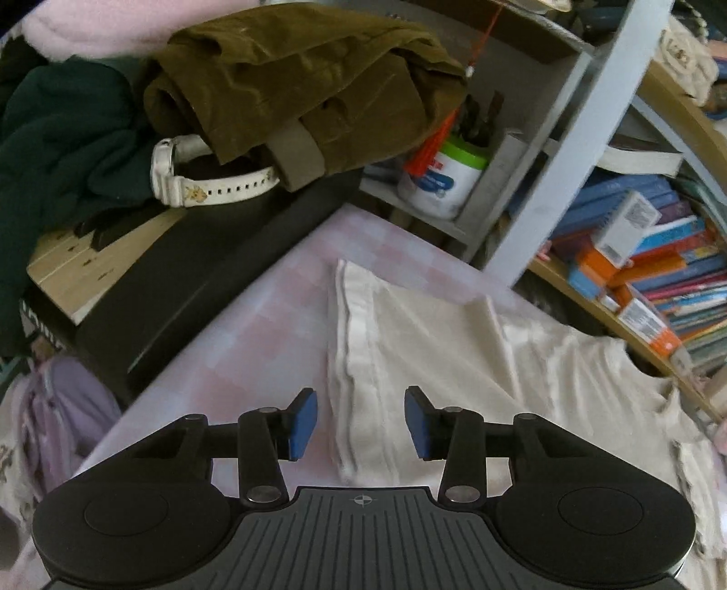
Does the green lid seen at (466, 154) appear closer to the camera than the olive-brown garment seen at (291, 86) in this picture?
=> No.
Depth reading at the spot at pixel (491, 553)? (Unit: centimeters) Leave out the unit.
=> 4.2
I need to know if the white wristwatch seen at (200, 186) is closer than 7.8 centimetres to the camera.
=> No.
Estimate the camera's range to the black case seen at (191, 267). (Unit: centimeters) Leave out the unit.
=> 18.0
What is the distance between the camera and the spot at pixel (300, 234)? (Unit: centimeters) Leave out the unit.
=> 27.0
